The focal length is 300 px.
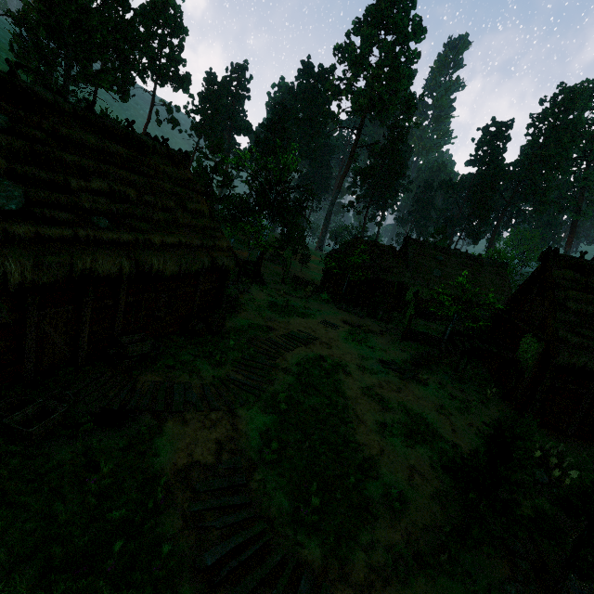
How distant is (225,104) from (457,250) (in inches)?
2159

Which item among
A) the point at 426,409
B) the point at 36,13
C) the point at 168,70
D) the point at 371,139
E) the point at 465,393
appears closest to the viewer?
the point at 426,409

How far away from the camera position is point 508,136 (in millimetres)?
61625

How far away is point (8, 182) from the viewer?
277 inches

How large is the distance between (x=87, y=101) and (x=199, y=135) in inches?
2091

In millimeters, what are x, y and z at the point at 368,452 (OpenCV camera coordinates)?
(2251, 4928, 9414)

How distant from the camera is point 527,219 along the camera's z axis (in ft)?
237

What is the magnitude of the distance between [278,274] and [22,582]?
3250 centimetres

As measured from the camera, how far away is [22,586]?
4.32m

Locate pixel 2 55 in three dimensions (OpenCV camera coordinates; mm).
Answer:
(-59934, -49174, 60406)

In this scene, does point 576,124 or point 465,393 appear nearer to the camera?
point 465,393

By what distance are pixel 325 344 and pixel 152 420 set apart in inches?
405

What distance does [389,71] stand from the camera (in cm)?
5341

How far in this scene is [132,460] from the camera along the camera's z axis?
657 cm

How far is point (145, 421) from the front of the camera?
7754mm

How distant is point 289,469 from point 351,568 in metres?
2.49

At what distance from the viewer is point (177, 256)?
11336 millimetres

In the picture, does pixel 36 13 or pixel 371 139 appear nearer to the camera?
pixel 36 13

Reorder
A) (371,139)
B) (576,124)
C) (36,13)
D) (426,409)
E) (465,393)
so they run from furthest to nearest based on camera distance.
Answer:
1. (371,139)
2. (576,124)
3. (36,13)
4. (465,393)
5. (426,409)

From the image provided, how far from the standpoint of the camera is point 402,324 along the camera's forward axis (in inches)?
1003

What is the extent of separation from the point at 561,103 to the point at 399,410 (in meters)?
76.6

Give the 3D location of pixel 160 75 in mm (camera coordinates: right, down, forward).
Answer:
(-20353, -32910, 44156)

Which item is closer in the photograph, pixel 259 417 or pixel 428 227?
pixel 259 417
